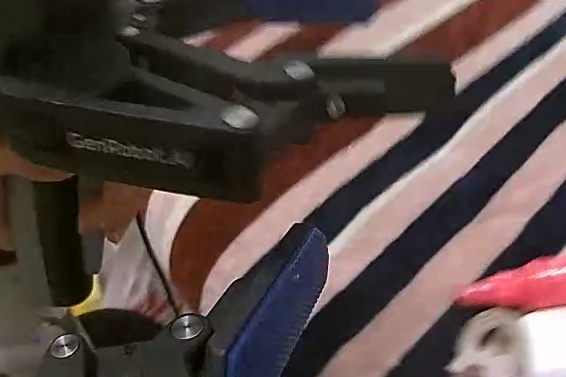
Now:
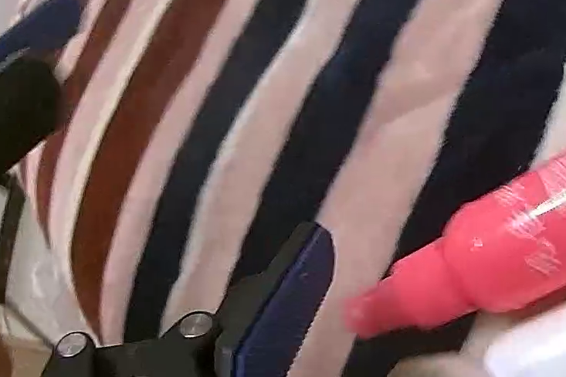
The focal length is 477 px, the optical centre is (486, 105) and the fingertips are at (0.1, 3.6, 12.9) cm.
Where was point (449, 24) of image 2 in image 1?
[534, 183]
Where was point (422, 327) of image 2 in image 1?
[497, 302]
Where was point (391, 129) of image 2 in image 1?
[494, 220]
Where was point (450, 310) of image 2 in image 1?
[515, 296]
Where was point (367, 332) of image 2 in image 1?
[465, 302]
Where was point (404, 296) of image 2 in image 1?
[496, 283]
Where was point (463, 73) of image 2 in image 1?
[534, 209]
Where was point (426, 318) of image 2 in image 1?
[504, 301]
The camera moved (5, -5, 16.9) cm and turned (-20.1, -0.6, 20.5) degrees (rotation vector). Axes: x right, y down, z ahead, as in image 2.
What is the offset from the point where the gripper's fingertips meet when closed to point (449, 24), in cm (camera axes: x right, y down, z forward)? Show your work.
Same point in image 1: (534, 183)
Lens distortion: small
Corrected for the turn = (534, 183) rotated by (20.1, 0.6, -20.5) degrees = (534, -6)
Disparity in x = 534 - 449 = 85 px
Pixels from centre = 534 - 486 = 48 px
Depth = (focal length × move right - pixels from centre × move ahead) / disparity = (477 × 5 - 48 × 16.9) / 85 = (2385 - 811.2) / 85 = 1573.8 / 85 = 18.5 cm
Right of the camera = (x - centre x) × depth / focal length = (449 - 486) × 18.5 / 477 = -1.4 cm
Down from the camera = (y - centre y) × depth / focal length = (24 - 105) × 18.5 / 477 = -3.1 cm
From the fingertips = (right, down, depth) - fingertips = (-1.4, -3.1, 18.5) - (0.1, 3.6, 12.9) = (-1.5, -6.7, 5.6) cm
Between the fingers? no
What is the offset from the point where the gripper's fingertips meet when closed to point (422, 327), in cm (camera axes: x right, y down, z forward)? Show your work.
Same point in image 1: (497, 302)
Lens distortion: noticeable, but triangulation still works here
Corrected for the turn = (497, 302) rotated by (20.1, 0.6, -20.5) degrees = (536, 112)
Disparity in y = 112 - 327 = -215 px
Pixels from centre = 112 - 105 = 7 px
Depth = (focal length × move down - pixels from centre × move ahead) / disparity = (477 × (-5) - 7 × 16.9) / (-215) = (-2385 - 118.3) / (-215) = -2503.3 / (-215) = 11.6 cm
Right of the camera ≈ -1.7 cm
Down from the camera ≈ 5.9 cm
From the fingertips = (right, down, depth) - fingertips = (-1.7, 5.9, 11.6) - (0.1, 3.6, 12.9) = (-1.8, 2.3, -1.3) cm
Between the fingers? no
